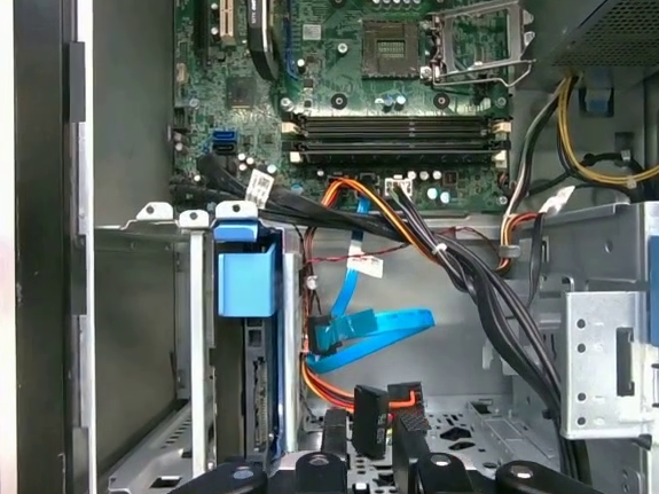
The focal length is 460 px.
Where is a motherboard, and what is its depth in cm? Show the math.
Position in the image: (313, 79)
Opposite edges: (175, 94), (509, 94)
Size in pixels = 509 - 175 = 334 px
Actual size ≈ 24.3 cm
Depth = focal length * actual size / size in pixels = 460 * 24.3 / 334 = 33.5 cm
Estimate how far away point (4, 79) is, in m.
0.348
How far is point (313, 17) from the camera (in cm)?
33.1
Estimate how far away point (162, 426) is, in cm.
27.6
